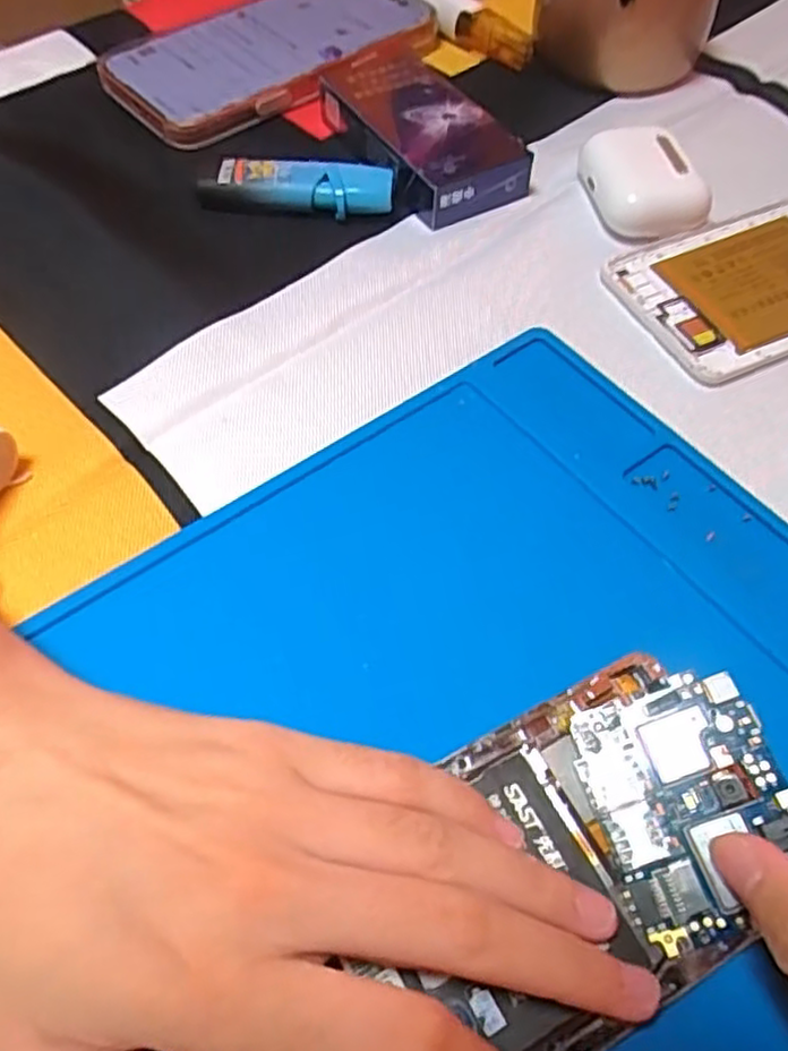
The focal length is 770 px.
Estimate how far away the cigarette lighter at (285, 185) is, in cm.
32.9
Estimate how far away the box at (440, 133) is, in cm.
34.4
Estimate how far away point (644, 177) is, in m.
0.319
